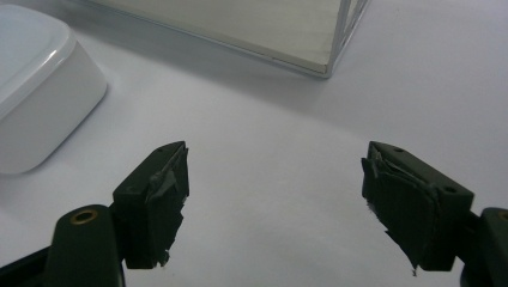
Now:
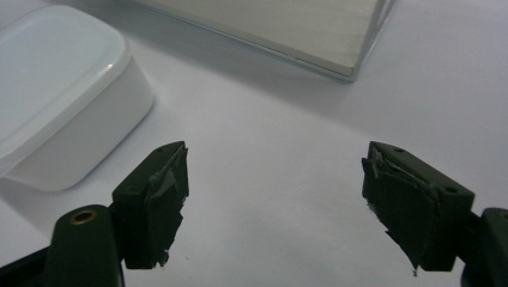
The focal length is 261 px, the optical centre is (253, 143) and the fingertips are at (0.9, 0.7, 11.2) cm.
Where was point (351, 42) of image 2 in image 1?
[325, 40]
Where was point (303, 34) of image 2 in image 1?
[277, 33]
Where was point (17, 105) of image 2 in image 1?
out of view
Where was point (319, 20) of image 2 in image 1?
[292, 20]
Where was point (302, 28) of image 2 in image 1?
[276, 27]
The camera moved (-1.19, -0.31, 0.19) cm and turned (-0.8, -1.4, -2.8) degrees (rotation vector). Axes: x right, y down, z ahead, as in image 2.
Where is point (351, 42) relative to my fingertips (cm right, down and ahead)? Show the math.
In image 1: (325, 40)
Lens distortion: small
Without the rotation = (325, 40) rotated by (0.8, 1.4, 2.8) degrees = (337, 39)
Shift in x = 337 - 351 = -14 px
Pixels from centre = 337 - 253 = 84 px
Depth = (focal length * move right - pixels from centre * move ahead) / shift = (261 * (-1.19) - 84 * 0.19) / (-14) = (-310.59 - 15.96) / (-14) = -326.55 / (-14) = 23.3 cm
Right of the camera = (x - centre x) * depth / focal length = (351 - 253) * 23.3 / 261 = 8.7 cm
Down from the camera = (y - centre y) * depth / focal length = (42 - 143) * 23.3 / 261 = -9.0 cm
From the fingertips = (right, down, depth) - fingertips = (8.7, -9.0, 23.3) - (0.9, 0.7, 11.2) = (7.8, -9.7, 12.1) cm
Is that point where the fingertips would close? no
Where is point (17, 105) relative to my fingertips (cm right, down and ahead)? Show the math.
In image 1: out of view, so can't triangulate
Depth by eye ~ 16.1 cm
Right of the camera = (x - centre x) * depth / focal length = (17 - 253) * 16.1 / 261 = -14.6 cm
Down from the camera = (y - centre y) * depth / focal length = (105 - 143) * 16.1 / 261 = -2.3 cm
From the fingertips = (right, down, depth) - fingertips = (-14.6, -2.3, 16.1) - (0.9, 0.7, 11.2) = (-15.5, -3.0, 4.9) cm
Is that point where the fingertips would close? no
